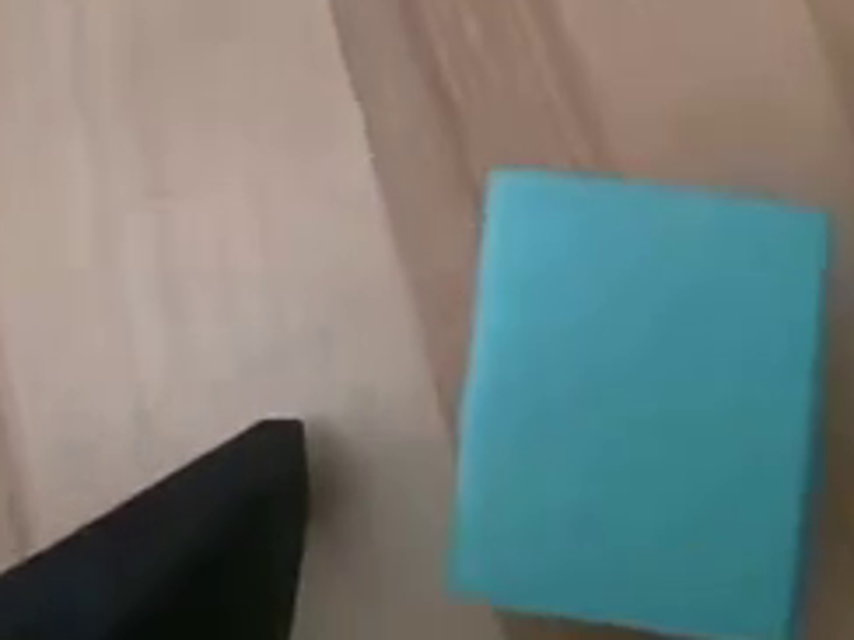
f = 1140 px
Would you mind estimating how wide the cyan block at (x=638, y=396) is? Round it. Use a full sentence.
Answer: A gripper closing on the cyan block at (x=638, y=396) needs an opening of about 3 centimetres.
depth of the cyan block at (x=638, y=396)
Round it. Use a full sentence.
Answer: The range from the camera to the cyan block at (x=638, y=396) is 9 centimetres.
